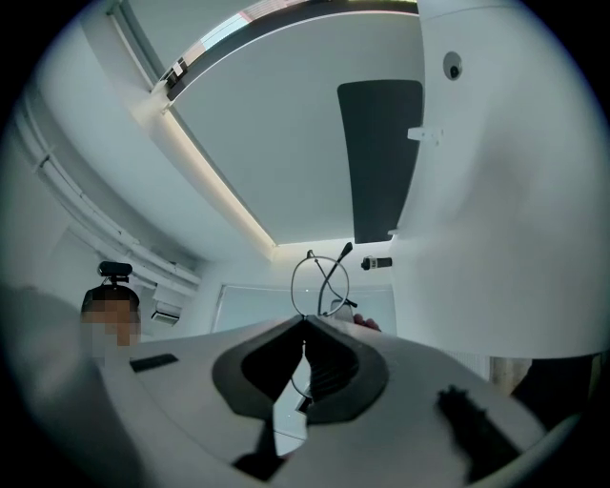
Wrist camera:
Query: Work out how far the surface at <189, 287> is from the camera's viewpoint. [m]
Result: Around 1.38 metres.
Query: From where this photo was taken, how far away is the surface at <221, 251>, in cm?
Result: 126 centimetres, roughly.
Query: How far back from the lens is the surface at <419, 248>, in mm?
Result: About 477 millimetres from the camera.
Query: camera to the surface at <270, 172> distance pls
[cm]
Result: It's 68 centimetres away.
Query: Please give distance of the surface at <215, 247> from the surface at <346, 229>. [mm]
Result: Best guess: 1155 millimetres.
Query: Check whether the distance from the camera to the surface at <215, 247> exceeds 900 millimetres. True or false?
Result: True
